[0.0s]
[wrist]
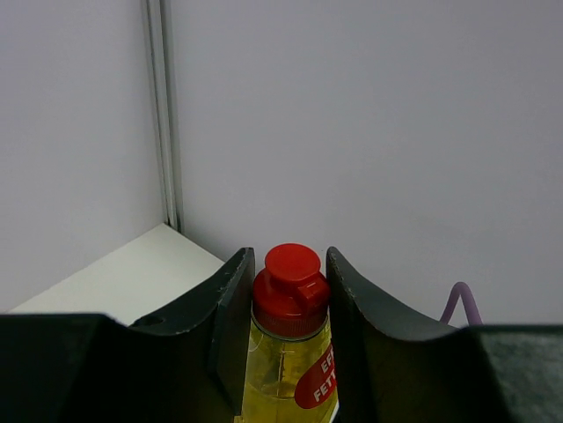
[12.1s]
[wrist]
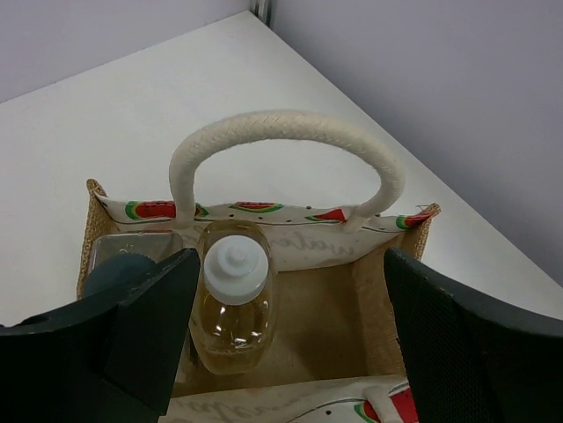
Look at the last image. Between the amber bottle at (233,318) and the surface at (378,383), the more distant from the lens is the surface at (378,383).
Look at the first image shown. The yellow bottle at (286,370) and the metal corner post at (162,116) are 58 cm apart.
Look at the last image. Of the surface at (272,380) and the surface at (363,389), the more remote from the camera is the surface at (272,380).
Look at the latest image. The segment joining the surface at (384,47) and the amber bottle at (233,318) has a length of 40 cm.
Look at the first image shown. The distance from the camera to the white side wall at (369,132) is 43 cm.
